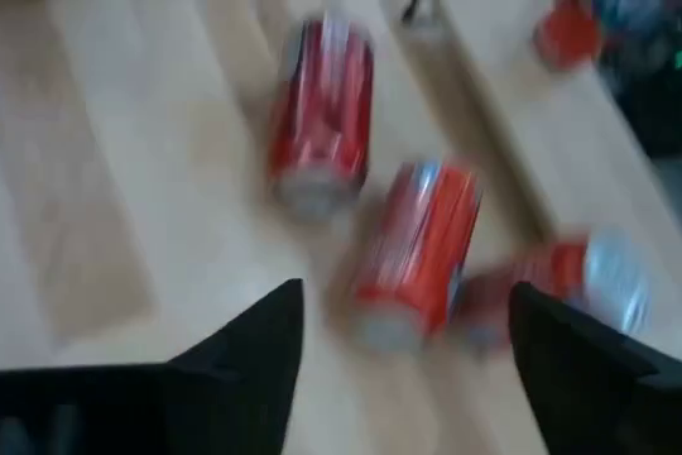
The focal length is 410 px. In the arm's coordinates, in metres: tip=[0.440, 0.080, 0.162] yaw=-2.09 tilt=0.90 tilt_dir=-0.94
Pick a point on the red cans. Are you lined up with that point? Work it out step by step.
Red cans: pixel (413, 253)
Going straight down, the gripper lands at: (271, 362)
Offset right in the picture ≈ 0.063 m
Offset up in the picture ≈ 0.058 m
Picture right, in the arm's axes = (cos(yaw), sin(yaw)) = (cos(-2.09), sin(-2.09)) = (-0.496, -0.868)
Picture up, in the arm's axes = (-sin(yaw), cos(yaw)) = (0.868, -0.496)
Move = offset right × picture right + offset up × picture up = 0.063 × (-0.496, -0.868) + 0.058 × (0.868, -0.496) = (0.019, -0.083) m
New position = tip + move = (0.440, 0.080) + (0.019, -0.083) = (0.459, -0.003) m
Length of the move = √(0.019² + (-0.083)²) = 0.085 m
Lined up (within 0.02 m)? 0.085 ≥ 0.02, so no
